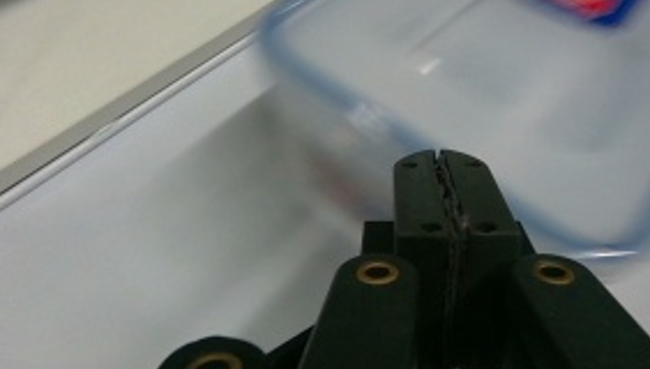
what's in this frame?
A black gripper with its jaws closed in front of a clear plastic container on a white surface.
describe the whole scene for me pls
A dark gripper with brass-coloured rings at its joints reaches in from the bottom of the view. Behind it is a see-through plastic container with a bluish rim and a red and blue label at the top right, a bit blurry. It all sits over a white surface, with a pale strip and a grey edge at the upper left.
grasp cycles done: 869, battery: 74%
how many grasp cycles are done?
869 grasp cycles are done.
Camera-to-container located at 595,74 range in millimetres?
About 239 mm.
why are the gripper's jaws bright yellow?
They aren't yellow, the jaws are black.
